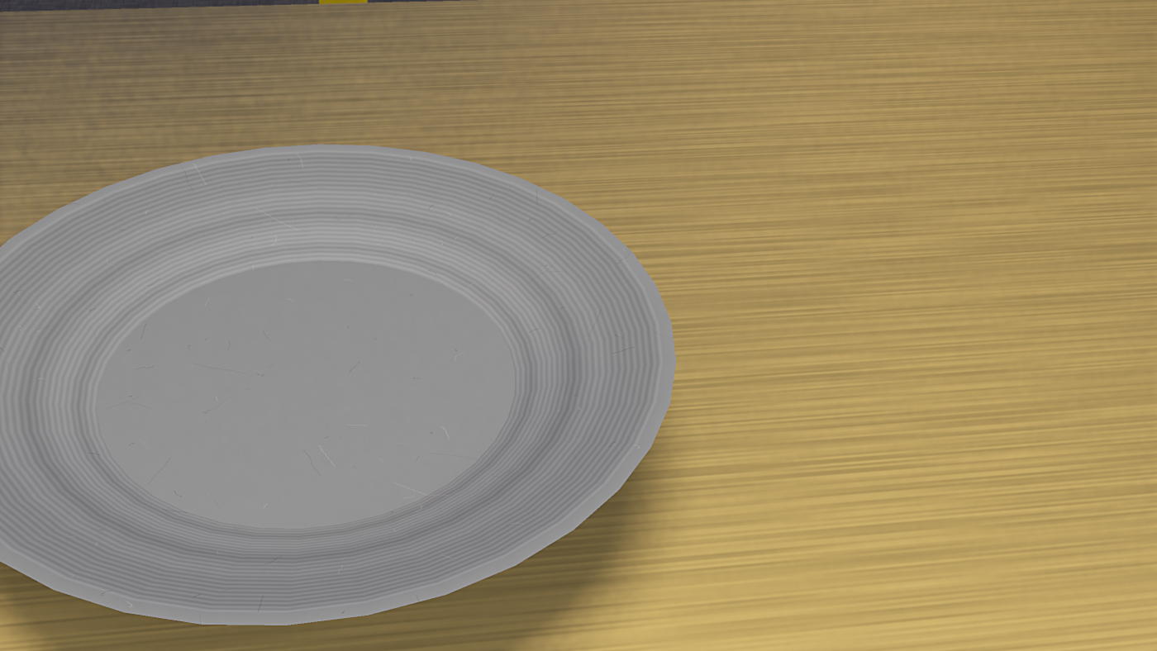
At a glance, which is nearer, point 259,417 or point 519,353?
point 259,417

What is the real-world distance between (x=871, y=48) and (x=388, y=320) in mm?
243

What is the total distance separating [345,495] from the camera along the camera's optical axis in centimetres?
31.2

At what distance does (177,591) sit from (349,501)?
5.0 centimetres

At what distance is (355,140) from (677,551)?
7.83 inches

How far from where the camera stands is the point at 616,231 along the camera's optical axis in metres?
0.409

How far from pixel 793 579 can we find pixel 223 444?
0.136m

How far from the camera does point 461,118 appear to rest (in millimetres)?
458

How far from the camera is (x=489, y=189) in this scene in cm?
39.3

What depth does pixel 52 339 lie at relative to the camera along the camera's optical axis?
342 millimetres

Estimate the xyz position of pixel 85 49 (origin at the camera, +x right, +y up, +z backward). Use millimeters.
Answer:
(-174, 98, -484)

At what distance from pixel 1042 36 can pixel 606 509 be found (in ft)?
1.026

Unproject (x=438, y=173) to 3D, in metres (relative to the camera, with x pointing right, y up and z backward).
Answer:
(-0.041, 0.044, -0.398)

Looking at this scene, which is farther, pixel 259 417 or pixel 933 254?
pixel 933 254

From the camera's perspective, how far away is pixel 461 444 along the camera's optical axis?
327 mm

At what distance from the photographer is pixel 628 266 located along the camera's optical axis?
0.363m

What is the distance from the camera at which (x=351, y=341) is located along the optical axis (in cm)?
35.6

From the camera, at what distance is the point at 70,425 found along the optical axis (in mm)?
322

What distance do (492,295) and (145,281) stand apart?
93 mm

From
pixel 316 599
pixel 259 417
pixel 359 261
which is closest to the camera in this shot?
pixel 316 599

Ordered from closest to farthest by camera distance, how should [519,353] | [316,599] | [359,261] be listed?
[316,599], [519,353], [359,261]

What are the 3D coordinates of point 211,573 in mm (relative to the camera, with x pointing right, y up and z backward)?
(-75, -51, -280)
